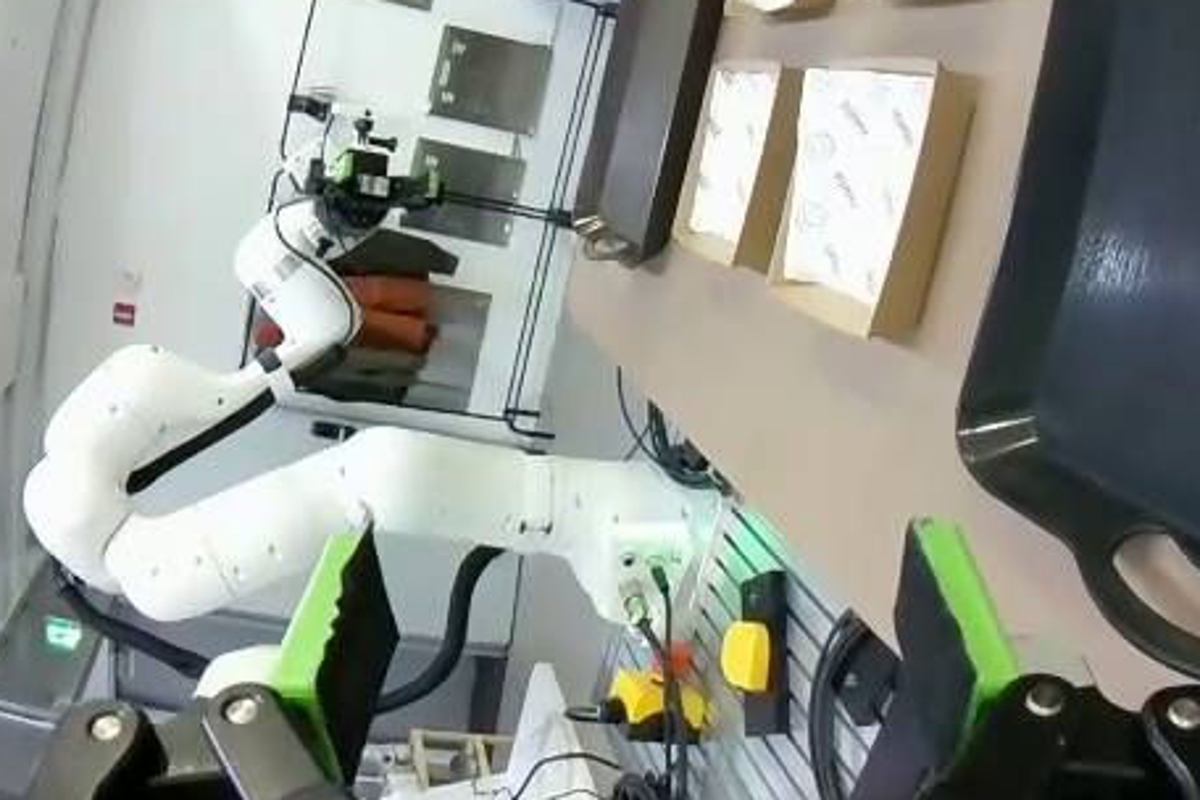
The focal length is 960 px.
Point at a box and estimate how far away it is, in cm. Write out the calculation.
Location: (885, 127)
Edge pixels: (841, 328), (894, 62)
Apparent size = sqrt((894 - 841)^2 + (328 - 62)^2) = 271 px
Real size: about 14.7 cm
Distance = focal length * real size / apparent size = 960 * 14.7 / 271 = 52.1 cm
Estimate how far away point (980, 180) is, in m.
0.441
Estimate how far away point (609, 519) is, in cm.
98.9
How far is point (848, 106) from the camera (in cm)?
53.7
